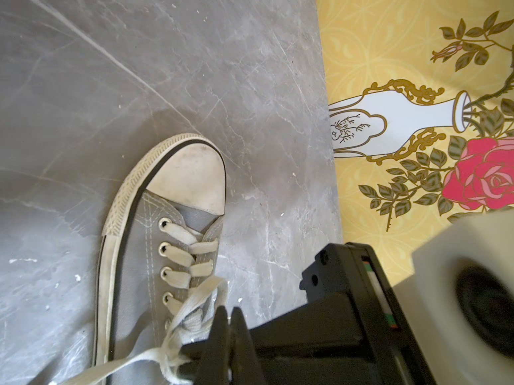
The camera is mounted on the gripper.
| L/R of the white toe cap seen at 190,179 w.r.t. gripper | Left |
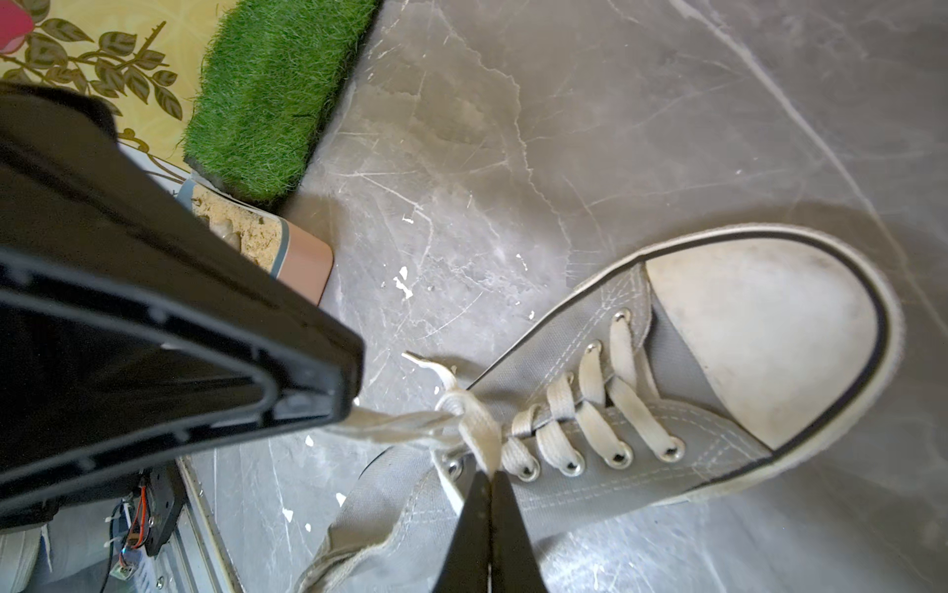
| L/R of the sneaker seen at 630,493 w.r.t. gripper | Right |
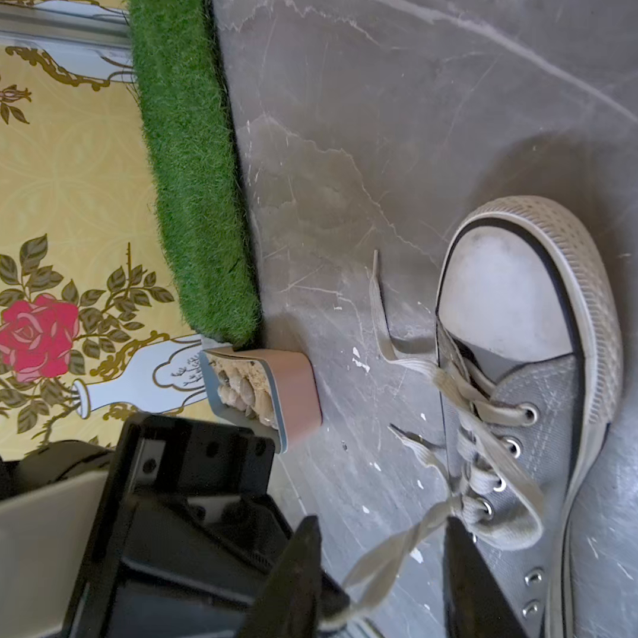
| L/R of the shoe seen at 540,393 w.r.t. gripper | Right |
